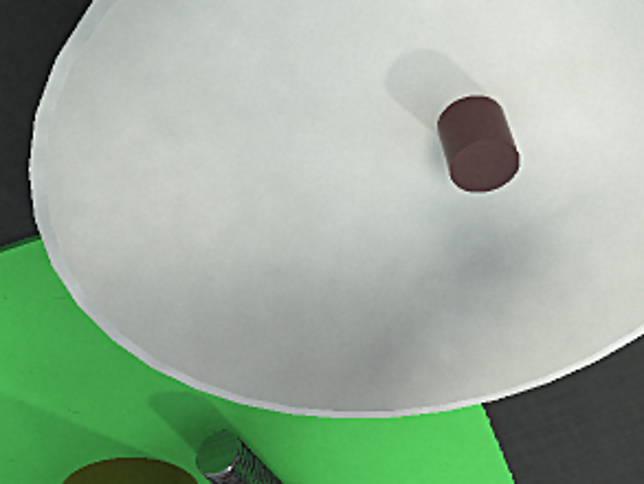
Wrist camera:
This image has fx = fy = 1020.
* **the cap at x=478, y=144 observed depth:** 22.5 cm
* **estimated 3D distance, the cap at x=478, y=144 to the bowl at x=328, y=84:** 3.6 cm
* **the bowl at x=328, y=84 observed depth:** 22.9 cm
* **the point at x=14, y=366/the point at x=585, y=452 closer to camera:** the point at x=14, y=366
* **which nearer the point at x=36, y=67 or the point at x=500, y=441:** the point at x=36, y=67
